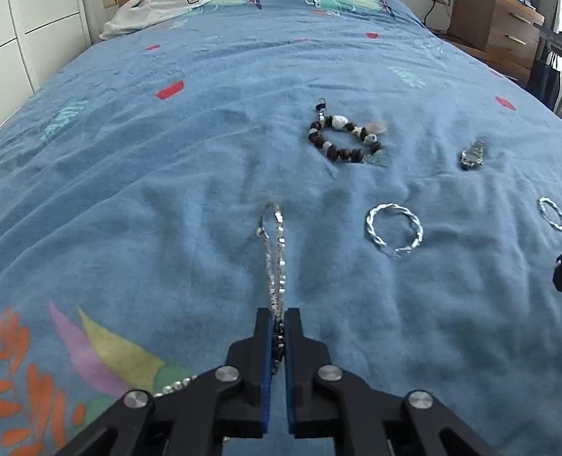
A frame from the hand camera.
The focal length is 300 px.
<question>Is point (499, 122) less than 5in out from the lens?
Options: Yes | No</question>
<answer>No</answer>
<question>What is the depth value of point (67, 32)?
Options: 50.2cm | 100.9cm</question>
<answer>100.9cm</answer>
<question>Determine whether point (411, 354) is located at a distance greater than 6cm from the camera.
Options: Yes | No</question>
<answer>Yes</answer>
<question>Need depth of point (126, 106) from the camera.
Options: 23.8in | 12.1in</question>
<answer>12.1in</answer>
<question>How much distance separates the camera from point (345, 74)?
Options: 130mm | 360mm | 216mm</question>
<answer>360mm</answer>
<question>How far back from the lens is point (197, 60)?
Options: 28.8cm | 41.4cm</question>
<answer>41.4cm</answer>
